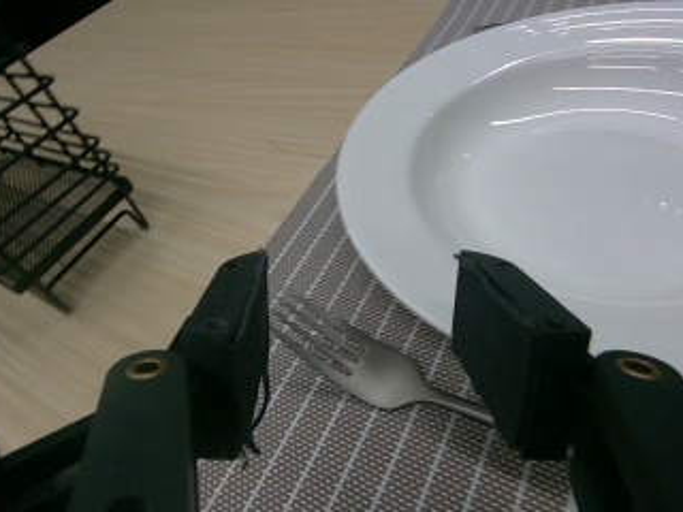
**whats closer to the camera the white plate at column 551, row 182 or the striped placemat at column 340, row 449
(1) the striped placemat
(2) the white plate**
1

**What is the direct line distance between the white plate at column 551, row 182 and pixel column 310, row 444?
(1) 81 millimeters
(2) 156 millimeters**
2

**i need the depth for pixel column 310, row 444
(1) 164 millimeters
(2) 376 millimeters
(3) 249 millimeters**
1

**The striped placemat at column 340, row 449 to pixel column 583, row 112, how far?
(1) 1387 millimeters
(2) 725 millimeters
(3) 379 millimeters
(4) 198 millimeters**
4

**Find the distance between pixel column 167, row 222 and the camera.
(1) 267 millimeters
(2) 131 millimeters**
1

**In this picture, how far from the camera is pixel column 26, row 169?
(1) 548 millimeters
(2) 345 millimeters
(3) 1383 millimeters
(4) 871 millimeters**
2

